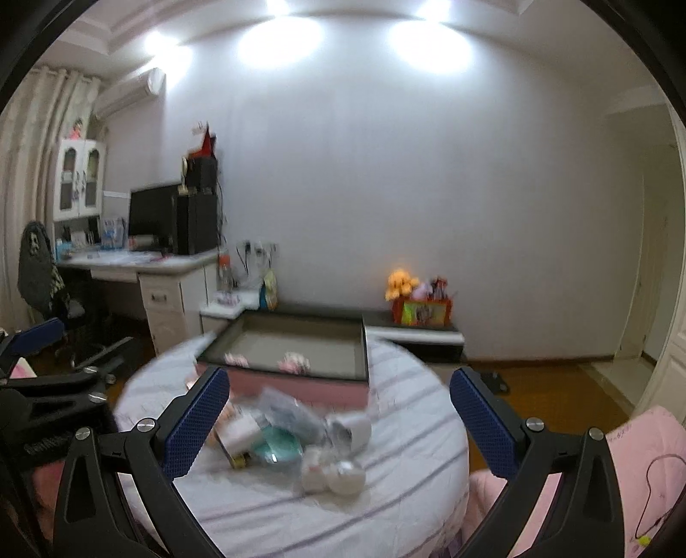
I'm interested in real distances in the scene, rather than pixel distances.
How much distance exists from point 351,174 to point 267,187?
0.512 metres

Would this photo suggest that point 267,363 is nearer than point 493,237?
Yes

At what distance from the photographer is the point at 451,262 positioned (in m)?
1.524

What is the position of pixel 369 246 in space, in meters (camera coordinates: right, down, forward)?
(0.190, -0.279, 1.538)

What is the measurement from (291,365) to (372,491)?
248 millimetres

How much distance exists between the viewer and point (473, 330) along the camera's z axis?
1.642m

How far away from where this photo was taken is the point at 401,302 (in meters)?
1.415

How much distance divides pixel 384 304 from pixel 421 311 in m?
0.283

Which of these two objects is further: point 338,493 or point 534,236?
point 534,236

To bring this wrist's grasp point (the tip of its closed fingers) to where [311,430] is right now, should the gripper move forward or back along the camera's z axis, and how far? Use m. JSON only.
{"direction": "forward", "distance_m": 0.137}

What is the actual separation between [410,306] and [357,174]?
80.7 cm

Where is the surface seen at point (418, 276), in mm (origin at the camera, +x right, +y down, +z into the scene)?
(493, -109, 1566)

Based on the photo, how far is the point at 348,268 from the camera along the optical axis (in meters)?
1.583

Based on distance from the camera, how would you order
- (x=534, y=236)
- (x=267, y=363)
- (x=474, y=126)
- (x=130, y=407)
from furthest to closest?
(x=534, y=236)
(x=474, y=126)
(x=267, y=363)
(x=130, y=407)

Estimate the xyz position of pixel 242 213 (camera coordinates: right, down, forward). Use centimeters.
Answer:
(-59.7, -50.3, 152.9)

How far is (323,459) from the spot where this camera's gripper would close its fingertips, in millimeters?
171

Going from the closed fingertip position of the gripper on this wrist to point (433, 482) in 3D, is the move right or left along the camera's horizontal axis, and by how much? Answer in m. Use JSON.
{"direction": "right", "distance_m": 0.110}

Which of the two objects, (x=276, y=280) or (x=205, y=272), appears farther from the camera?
(x=276, y=280)

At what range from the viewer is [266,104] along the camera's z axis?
4.328 feet

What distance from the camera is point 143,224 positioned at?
1421 mm

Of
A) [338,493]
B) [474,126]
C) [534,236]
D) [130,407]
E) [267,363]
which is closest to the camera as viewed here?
[338,493]

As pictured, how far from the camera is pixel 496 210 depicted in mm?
1405

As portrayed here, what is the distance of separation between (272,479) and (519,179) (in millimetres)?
1933

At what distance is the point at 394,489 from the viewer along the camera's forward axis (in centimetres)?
23.1

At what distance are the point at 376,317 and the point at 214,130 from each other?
1622mm

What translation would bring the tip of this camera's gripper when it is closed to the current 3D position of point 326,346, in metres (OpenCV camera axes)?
(-0.023, 0.072, 0.414)

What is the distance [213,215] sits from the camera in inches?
56.31
